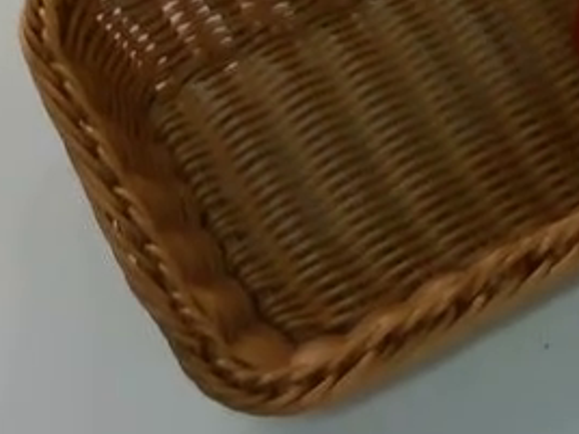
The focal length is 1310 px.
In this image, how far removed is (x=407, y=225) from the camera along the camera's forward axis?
49.2 centimetres

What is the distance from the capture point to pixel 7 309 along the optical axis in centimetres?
50.9

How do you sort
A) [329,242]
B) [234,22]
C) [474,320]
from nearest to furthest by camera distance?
[474,320]
[329,242]
[234,22]

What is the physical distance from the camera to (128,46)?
517mm

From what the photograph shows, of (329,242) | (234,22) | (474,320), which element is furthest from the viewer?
(234,22)

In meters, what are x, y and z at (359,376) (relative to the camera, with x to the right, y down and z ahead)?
(0.022, 0.051, 0.421)

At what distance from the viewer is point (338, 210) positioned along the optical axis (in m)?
0.497

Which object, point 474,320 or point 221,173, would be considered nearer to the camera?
point 474,320

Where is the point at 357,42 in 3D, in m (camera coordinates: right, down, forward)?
(0.027, -0.069, 0.530)

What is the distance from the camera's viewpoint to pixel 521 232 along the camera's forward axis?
19.11 inches

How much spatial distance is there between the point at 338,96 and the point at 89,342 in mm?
134

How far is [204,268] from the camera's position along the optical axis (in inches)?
18.40

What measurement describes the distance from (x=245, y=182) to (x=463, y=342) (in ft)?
0.337

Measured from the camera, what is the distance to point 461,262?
0.482 m

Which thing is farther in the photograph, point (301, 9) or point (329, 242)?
point (301, 9)

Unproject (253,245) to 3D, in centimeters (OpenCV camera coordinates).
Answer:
(-1.3, 1.0, 49.5)

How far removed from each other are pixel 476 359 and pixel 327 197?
84mm

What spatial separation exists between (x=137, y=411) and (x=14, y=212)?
9.7cm

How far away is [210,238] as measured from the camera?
19.56 inches

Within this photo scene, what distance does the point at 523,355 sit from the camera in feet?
1.565

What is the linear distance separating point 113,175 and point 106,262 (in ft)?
0.214
